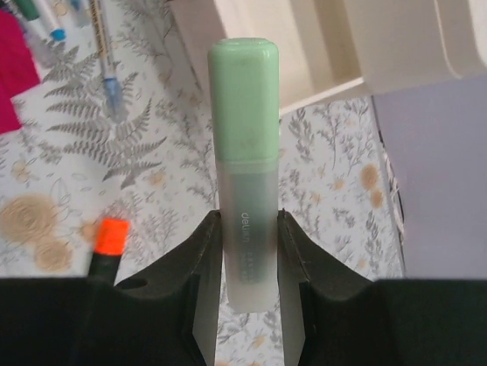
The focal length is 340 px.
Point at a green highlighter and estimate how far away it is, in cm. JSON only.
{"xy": [242, 63], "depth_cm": 10.8}
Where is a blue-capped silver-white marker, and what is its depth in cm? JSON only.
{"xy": [114, 97], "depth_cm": 33.5}
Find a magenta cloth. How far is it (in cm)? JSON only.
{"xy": [5, 72], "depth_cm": 28.6}
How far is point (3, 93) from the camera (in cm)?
28.5
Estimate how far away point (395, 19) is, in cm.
27.0
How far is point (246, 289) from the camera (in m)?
0.14
